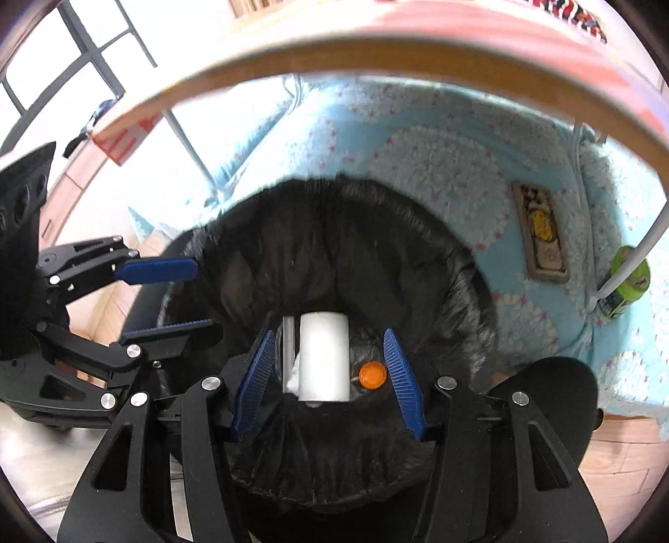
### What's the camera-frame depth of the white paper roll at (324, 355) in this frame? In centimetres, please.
26.9 centimetres

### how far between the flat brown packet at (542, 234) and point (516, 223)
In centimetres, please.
4.4 centimetres

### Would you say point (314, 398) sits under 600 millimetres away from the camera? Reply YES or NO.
YES

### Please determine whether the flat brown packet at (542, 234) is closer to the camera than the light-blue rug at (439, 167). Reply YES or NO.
YES

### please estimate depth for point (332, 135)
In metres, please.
0.425 metres

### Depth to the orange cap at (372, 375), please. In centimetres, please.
26.8 centimetres

